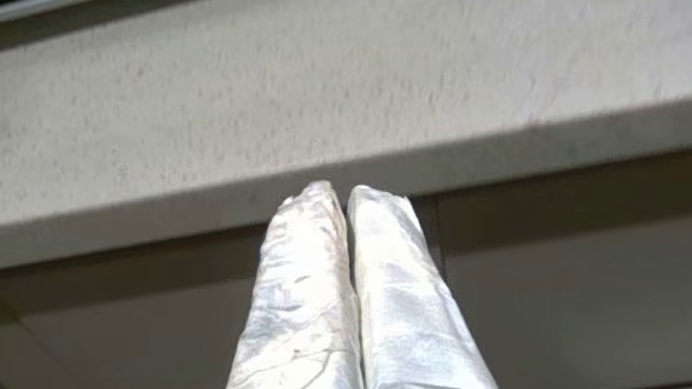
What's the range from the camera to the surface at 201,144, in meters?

It's 0.422 m away.

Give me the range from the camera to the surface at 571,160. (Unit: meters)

Roughly 0.419 m from the viewpoint.

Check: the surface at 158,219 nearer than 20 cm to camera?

No.

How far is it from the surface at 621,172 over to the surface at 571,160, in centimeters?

Best guess: 4.1 cm.

